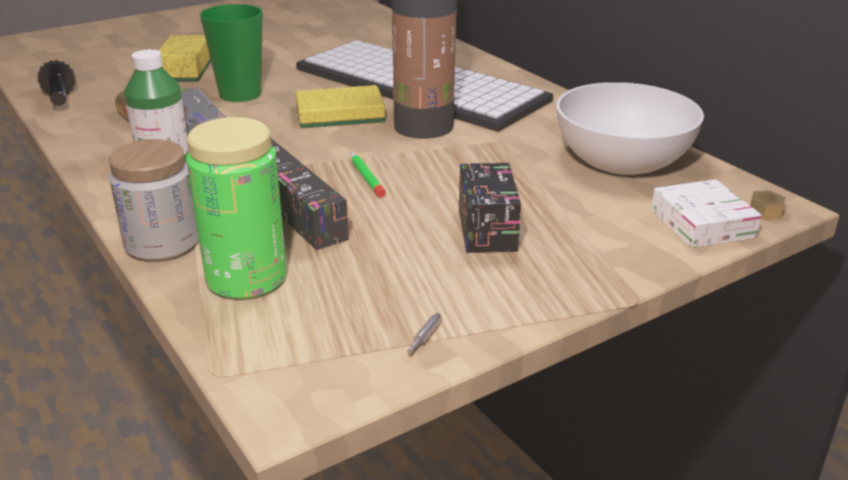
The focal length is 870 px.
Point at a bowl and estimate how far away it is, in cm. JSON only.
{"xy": [630, 120], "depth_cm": 105.9}
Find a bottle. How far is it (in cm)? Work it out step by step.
Pixel: (155, 101)
Opposite edges: (128, 112), (182, 103)
Apparent size = sqrt((182 - 128)^2 + (112 - 103)^2) = 55 px
Actual size: about 5.9 cm
Depth = focal length * actual size / apparent size = 870 * 5.9 / 55 = 93.3 cm
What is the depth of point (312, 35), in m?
1.418
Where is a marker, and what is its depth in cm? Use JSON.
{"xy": [368, 175], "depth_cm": 95.9}
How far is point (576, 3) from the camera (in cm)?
130.0
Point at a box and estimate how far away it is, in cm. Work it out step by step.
Pixel: (705, 213)
Opposite edges: (663, 219), (749, 206)
Apparent size = sqrt((749 - 663)^2 + (219 - 206)^2) = 87 px
Actual size: about 8.4 cm
Depth = focal length * actual size / apparent size = 870 * 8.4 / 87 = 84.0 cm
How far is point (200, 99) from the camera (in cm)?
106.7
